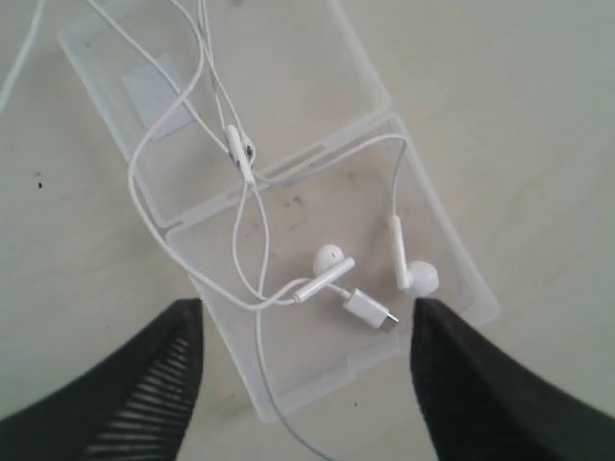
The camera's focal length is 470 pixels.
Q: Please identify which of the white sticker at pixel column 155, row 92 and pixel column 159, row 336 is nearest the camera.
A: pixel column 159, row 336
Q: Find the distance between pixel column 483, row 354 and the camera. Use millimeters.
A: 89 mm
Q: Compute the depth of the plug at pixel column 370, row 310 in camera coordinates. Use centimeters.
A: 21.0 cm
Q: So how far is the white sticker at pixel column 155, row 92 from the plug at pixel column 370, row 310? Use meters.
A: 0.137 m
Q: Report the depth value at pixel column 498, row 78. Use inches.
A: 7.9 in
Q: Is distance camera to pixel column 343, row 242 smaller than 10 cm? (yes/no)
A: no
